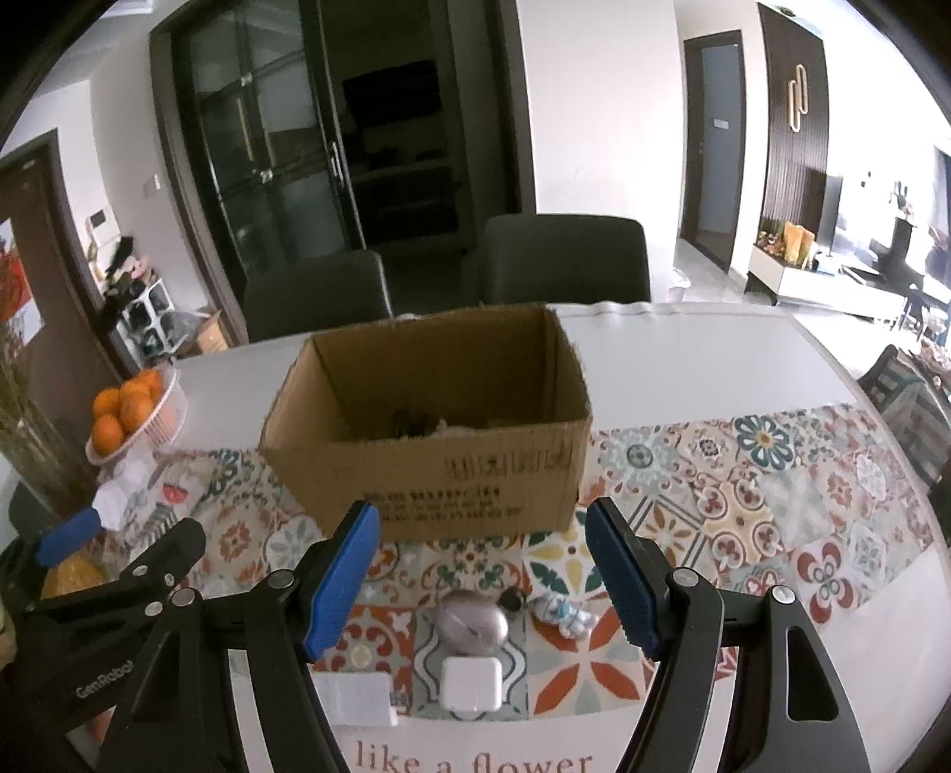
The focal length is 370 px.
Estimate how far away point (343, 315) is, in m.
0.675
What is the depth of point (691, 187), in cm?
260.3
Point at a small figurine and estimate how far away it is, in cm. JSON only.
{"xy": [553, 607], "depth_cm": 24.7}
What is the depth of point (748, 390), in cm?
41.9
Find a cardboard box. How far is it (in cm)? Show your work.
Location: (500, 371)
Opposite edges: (416, 319), (434, 539)
Size in pixels = √((434 - 416)² + (539 - 319)²) = 221 px
Real size ≈ 19.8 cm
Depth = focal length · real size / size in pixels = 370 · 19.8 / 221 = 33.1 cm
